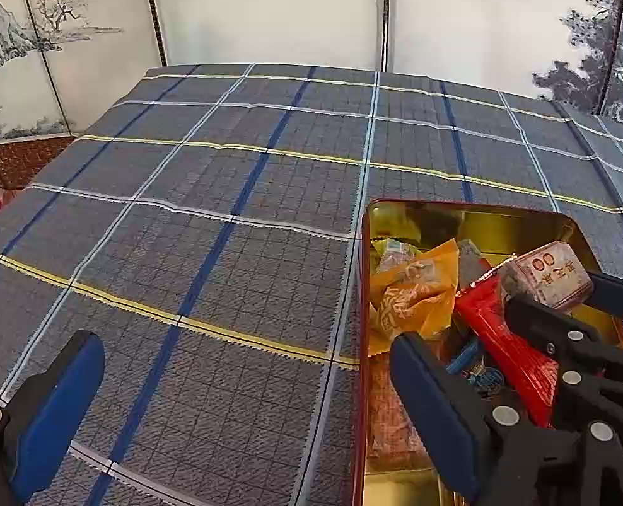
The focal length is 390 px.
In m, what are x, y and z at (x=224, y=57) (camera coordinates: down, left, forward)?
(-0.411, 0.171, 0.726)

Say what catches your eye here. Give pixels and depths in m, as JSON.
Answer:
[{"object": "grey packet", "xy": [546, 276], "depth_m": 0.161}, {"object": "blue-grey plaid tablecloth", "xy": [186, 210], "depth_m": 0.321}]

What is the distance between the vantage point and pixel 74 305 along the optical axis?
24.5cm

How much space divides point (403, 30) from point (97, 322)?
0.69 m

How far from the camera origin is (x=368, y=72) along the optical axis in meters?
0.56

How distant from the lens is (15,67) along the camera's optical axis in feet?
2.76

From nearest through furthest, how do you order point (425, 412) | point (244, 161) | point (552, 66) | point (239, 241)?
point (425, 412), point (239, 241), point (244, 161), point (552, 66)

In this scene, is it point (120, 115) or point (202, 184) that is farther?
point (120, 115)

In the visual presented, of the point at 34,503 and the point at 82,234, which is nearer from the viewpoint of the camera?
the point at 34,503

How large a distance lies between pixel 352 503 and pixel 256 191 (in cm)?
26.9

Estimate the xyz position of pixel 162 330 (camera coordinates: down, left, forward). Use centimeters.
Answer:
(5.2, 9.6, 23.7)

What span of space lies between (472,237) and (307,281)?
12.9 centimetres

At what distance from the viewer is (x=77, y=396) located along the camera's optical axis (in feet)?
0.26

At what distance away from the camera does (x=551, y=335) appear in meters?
0.13

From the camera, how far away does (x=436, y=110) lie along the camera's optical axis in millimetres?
466

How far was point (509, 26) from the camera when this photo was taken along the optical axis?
22.19 inches

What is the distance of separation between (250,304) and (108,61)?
34.18 inches

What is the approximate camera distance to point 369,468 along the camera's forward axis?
0.18 metres
